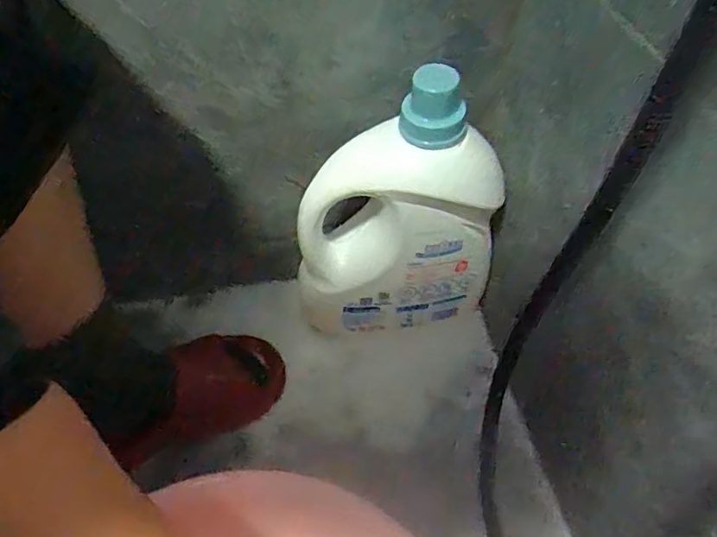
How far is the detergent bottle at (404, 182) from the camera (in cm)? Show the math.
Endpoints: (421, 66), (421, 325)
True size ≈ 26.0 cm
Size in pixels = 325 - 66 = 259 px
Focal length ≈ 560 px
Depth = focal length * true size / size in pixels = 560 * 26.0 / 259 = 56.2 cm
